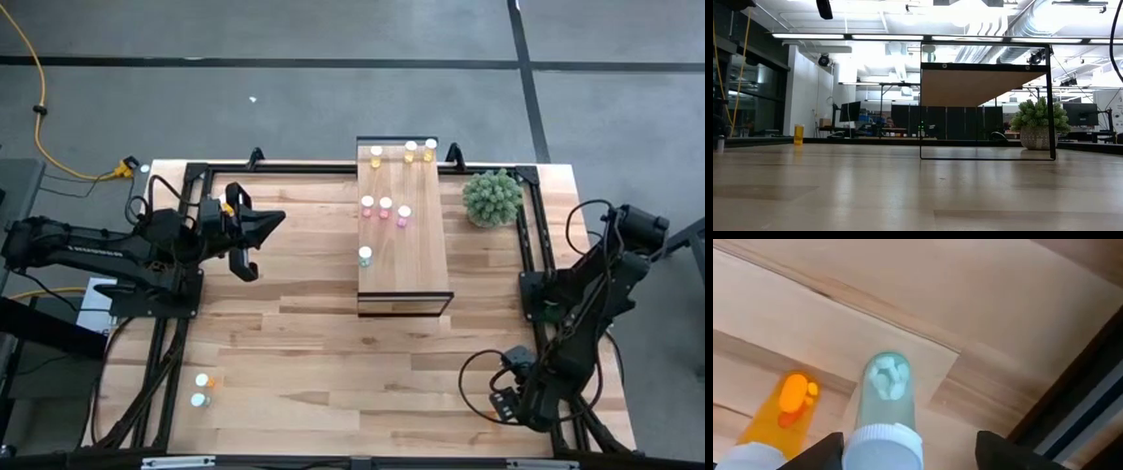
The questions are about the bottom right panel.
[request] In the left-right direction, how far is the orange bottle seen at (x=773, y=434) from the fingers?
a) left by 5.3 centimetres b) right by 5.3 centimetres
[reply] a)
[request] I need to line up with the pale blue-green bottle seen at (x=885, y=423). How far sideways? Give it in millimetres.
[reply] Left by 11 millimetres.
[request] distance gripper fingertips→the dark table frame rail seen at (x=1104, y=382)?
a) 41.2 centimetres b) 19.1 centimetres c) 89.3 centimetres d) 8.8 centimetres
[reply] d)
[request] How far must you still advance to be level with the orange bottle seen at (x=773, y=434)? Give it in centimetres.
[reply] 0.6 centimetres.
